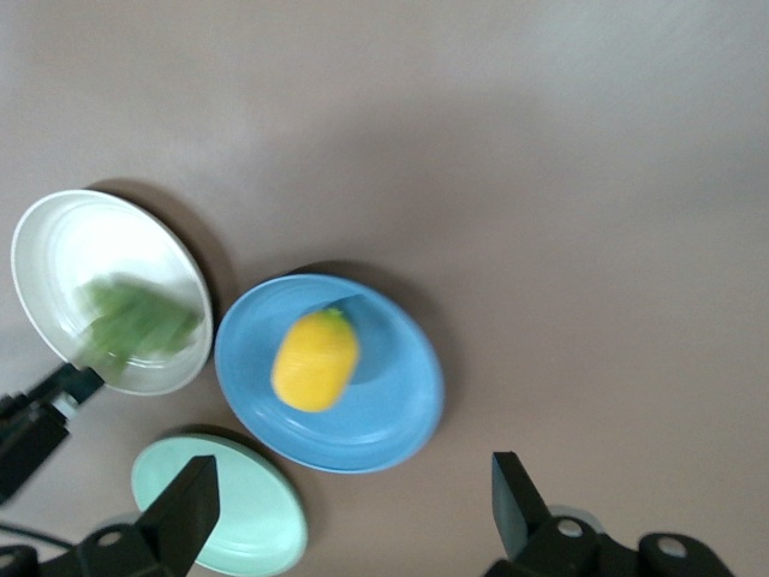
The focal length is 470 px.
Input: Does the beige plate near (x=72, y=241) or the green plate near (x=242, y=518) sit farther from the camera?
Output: Probably the green plate.
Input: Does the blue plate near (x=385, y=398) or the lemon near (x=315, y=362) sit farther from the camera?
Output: Probably the blue plate.
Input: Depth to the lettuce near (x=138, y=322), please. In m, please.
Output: Around 0.427 meters.
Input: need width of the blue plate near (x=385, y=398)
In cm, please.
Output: I'd put it at 20.0 centimeters.
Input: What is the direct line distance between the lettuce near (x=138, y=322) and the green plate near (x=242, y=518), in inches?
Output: The distance is about 9.8 inches.
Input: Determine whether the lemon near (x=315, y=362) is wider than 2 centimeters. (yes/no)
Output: yes
